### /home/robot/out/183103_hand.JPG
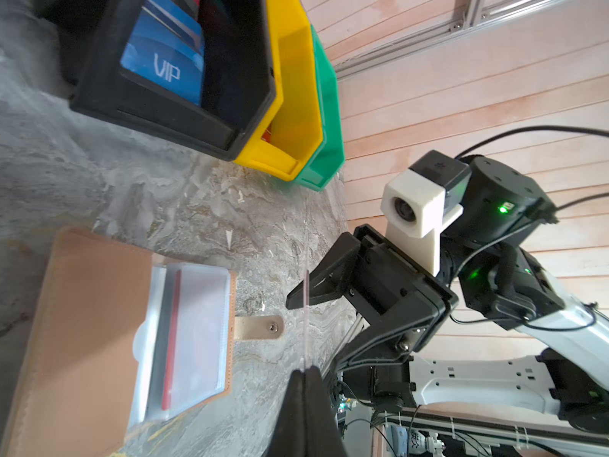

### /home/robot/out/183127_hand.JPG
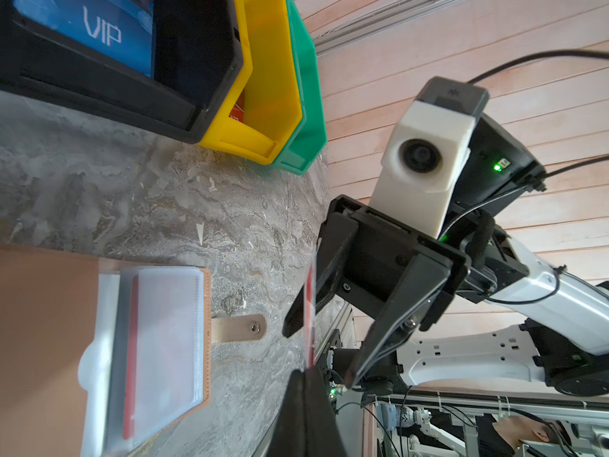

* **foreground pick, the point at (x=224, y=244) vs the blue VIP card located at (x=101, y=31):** The blue VIP card located at (x=101, y=31)
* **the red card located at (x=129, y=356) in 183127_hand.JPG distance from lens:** 14.7 centimeters
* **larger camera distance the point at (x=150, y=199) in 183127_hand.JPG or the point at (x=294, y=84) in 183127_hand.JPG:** The point at (x=294, y=84) in 183127_hand.JPG
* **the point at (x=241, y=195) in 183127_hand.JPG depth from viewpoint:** 30.5 centimeters
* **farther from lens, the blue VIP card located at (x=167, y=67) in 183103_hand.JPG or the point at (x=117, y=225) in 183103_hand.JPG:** The blue VIP card located at (x=167, y=67) in 183103_hand.JPG
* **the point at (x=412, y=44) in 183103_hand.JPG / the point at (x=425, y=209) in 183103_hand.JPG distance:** 81.9 centimeters
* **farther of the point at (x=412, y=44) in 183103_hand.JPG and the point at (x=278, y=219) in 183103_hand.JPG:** The point at (x=412, y=44) in 183103_hand.JPG
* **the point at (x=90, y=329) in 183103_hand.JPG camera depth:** 13.0 centimeters
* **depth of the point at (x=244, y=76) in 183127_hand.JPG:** 19.1 centimeters
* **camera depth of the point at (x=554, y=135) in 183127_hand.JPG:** 64.2 centimeters
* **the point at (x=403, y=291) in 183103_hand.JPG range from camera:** 20.5 centimeters
